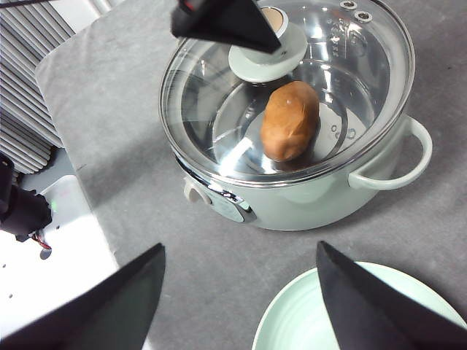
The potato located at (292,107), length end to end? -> About 89 mm
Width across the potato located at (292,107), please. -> About 55 mm
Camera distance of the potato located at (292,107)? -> About 337 mm
